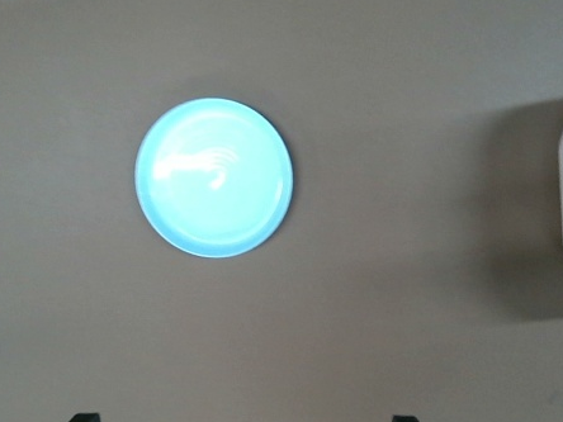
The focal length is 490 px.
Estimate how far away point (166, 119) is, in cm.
57.3
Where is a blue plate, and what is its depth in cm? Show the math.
Location: (214, 166)
Opposite edges: (214, 99), (214, 256)
Apparent span = 256 - 99 = 157 px
Physical span ≈ 18.4 cm
Distance = focal length * physical span / apparent span = 490 * 18.4 / 157 = 57.4 cm
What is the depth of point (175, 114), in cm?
57.1
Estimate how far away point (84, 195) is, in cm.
60.9
